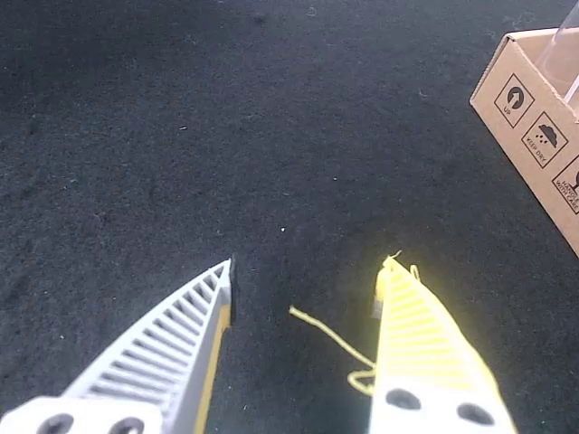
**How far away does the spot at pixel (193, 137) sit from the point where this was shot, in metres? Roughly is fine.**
Looks like 0.27 metres.

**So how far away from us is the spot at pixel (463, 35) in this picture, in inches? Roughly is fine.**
I'd estimate 14 inches.

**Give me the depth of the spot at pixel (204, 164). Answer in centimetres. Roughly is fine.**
It's about 26 centimetres away.

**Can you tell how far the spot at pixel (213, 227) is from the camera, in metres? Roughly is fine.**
Around 0.23 metres.

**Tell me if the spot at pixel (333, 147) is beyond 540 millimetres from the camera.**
No

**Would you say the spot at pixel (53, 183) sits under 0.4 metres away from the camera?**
Yes

